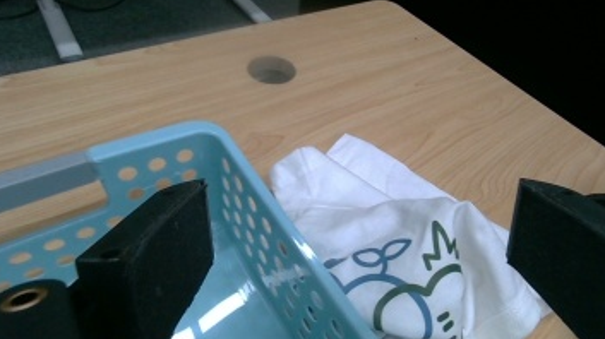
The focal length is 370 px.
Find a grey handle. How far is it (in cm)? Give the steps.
Pixel: (4, 190)
Edge pixels: (19, 168), (30, 201)
Span in pixels = √((30 - 19)² + (201 - 168)²) = 35 px
Actual span ≈ 1.5 cm
Depth = focal length × actual span / span in pixels = 370 × 1.5 / 35 = 15.9 cm
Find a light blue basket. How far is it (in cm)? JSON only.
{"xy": [271, 327], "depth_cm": 21.9}
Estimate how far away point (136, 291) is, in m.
0.06
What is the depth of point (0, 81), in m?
0.31
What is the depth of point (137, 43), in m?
1.39
